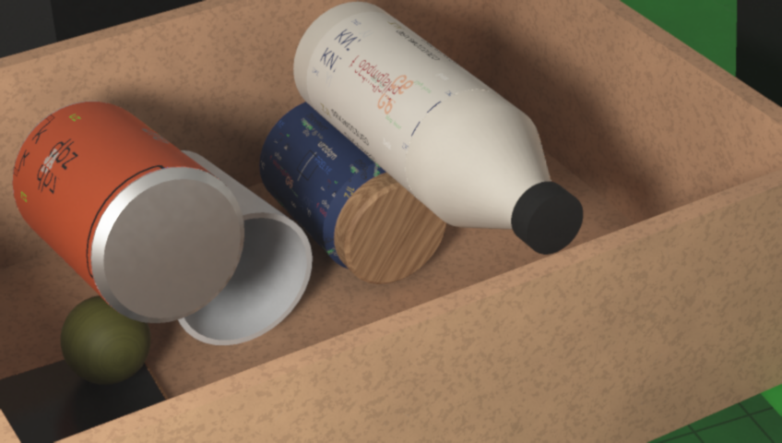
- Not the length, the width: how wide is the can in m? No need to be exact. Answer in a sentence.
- It's about 0.07 m across.
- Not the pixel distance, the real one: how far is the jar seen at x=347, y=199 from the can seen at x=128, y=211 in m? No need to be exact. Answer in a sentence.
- I get 0.16 m.
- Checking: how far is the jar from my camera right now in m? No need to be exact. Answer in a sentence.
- It's roughly 0.90 m from the lens.
